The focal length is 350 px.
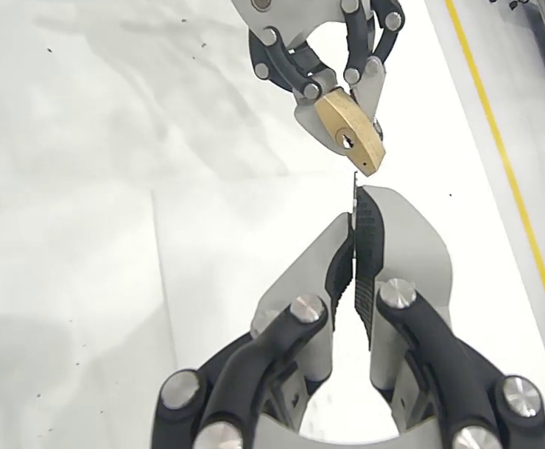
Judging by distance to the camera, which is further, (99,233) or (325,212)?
(325,212)

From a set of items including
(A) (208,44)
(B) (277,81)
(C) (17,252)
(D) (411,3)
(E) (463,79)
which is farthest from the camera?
(E) (463,79)

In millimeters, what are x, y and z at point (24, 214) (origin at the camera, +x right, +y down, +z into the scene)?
(-143, -7, 224)

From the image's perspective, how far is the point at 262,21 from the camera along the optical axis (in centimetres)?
17.5

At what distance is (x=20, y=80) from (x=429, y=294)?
0.881 ft

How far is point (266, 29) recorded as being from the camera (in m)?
0.173

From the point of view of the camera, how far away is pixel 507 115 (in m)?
1.853

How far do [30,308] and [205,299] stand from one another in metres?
0.099

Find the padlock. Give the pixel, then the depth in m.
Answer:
[350, 132], 0.174 m

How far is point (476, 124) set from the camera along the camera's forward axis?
66.86 inches

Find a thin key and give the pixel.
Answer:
[353,191]

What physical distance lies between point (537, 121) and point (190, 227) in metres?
2.609

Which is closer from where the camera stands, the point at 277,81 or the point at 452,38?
the point at 277,81

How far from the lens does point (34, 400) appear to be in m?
0.211

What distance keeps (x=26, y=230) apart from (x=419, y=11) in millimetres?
486

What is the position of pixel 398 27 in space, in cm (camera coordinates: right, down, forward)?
(6.2, -9.9, 16.1)

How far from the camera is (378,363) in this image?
0.089 m

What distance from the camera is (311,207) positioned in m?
0.303

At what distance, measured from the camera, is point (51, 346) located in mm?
219
